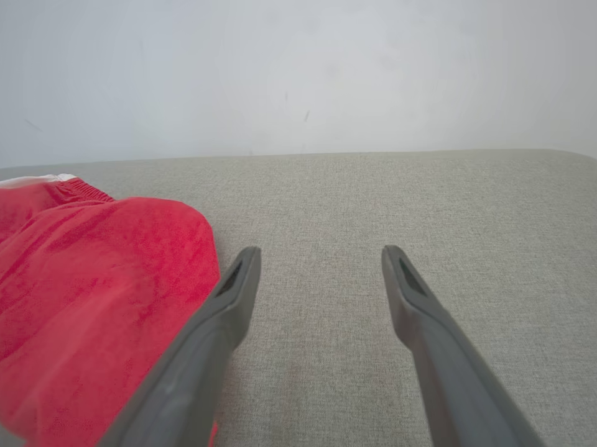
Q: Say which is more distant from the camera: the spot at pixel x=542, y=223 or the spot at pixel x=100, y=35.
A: Checking the spot at pixel x=542, y=223 against the spot at pixel x=100, y=35, the farther from the camera turns out to be the spot at pixel x=100, y=35.
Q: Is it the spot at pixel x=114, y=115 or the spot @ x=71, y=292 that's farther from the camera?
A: When the spot at pixel x=114, y=115 and the spot @ x=71, y=292 are compared by camera distance, the farther is the spot at pixel x=114, y=115.
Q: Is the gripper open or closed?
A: The gripper is open.
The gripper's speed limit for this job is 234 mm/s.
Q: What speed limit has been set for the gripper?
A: 234 mm/s
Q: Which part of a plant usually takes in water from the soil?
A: The roots
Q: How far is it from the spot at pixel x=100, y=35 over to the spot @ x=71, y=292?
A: Taking depth into account, the spot at pixel x=100, y=35 and the spot @ x=71, y=292 are 50.6 cm apart.
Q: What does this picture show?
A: Two grey gripper fingers reach over a grey-beige woven-looking surface with a crumpled piece of red fabric on the left and a plain pale wall behind.
